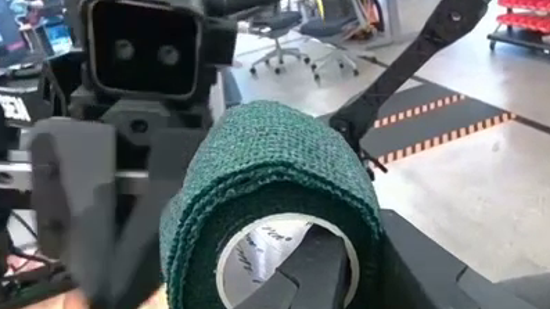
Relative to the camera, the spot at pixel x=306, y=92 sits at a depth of 389 cm.
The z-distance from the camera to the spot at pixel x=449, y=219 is 197 cm.
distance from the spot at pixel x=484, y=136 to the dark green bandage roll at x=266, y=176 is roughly 278 cm
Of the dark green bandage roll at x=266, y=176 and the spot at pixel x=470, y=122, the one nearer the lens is the dark green bandage roll at x=266, y=176.
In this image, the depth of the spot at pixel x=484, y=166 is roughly 228 cm.
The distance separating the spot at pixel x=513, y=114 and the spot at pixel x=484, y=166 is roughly 69 cm.
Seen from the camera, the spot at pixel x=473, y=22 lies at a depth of 55 cm.
